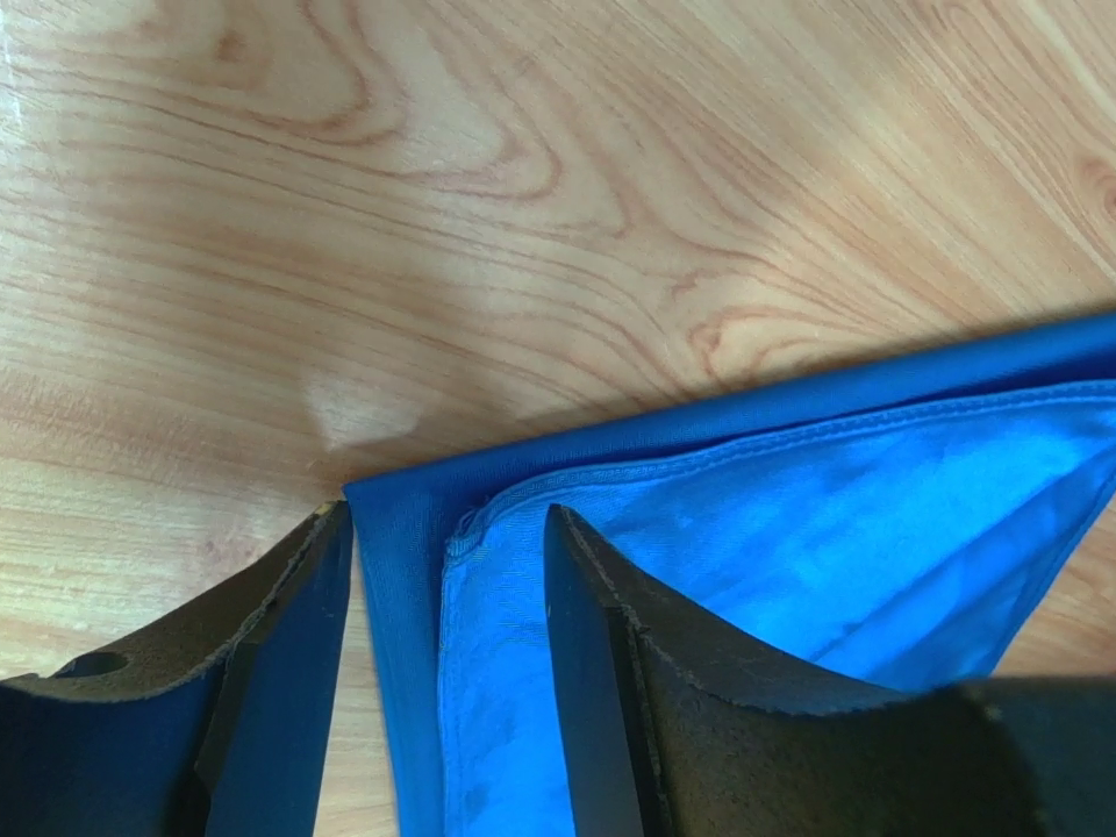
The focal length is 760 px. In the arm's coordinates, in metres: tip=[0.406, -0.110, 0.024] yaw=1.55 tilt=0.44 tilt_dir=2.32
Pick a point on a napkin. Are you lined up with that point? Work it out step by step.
Napkin: pixel (816, 524)
Going straight down, the gripper lands at: (431, 490)
Offset right in the picture ≈ 0.110 m
Offset up in the picture ≈ -0.039 m
Picture right, in the arm's axes = (cos(yaw), sin(yaw)) = (cos(1.55), sin(1.55)) = (0.021, 1.000)
Picture up, in the arm's axes = (-sin(yaw), cos(yaw)) = (-1.000, 0.021)
Move = offset right × picture right + offset up × picture up = 0.110 × (0.021, 1.000) + (-0.039) × (-1.000, 0.021) = (0.041, 0.109) m
New position = tip + move = (0.406, -0.110) + (0.041, 0.109) = (0.447, -0.001) m
Length of the move = √(0.041² + 0.109²) = 0.116 m
Lined up (within 0.02 m)? 0.116 ≥ 0.02, so no
